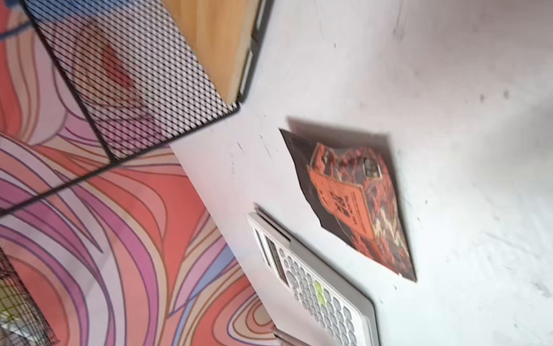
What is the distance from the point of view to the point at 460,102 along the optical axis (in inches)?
4.36

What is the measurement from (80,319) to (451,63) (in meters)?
0.670

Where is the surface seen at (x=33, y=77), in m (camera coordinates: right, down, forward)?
(-0.400, -0.148, 0.673)

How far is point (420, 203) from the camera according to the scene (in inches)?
5.89

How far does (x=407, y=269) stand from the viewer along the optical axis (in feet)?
0.581

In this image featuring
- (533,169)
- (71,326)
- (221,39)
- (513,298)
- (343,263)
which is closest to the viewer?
(533,169)

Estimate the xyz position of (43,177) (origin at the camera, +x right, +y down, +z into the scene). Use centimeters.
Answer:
(-37.3, 1.0, 64.2)

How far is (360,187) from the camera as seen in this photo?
173 millimetres

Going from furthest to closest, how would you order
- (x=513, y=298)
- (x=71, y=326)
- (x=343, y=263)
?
(x=71, y=326) → (x=343, y=263) → (x=513, y=298)

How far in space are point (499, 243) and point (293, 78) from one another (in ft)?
0.427

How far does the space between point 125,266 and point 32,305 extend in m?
0.129

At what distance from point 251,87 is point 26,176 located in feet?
1.785

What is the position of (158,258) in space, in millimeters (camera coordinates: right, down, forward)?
(-202, 143, 653)

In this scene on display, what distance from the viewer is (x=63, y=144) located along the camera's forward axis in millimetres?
661

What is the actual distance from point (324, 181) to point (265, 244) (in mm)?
178

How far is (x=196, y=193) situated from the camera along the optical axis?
68.6 centimetres

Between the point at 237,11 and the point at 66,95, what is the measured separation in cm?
59.5

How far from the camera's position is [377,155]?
0.514ft

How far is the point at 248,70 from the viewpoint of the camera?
236 millimetres

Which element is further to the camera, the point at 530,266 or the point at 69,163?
the point at 69,163

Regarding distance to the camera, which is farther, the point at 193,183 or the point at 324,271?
the point at 193,183

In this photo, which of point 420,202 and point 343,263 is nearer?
point 420,202

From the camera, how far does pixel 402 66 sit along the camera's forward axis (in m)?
0.127
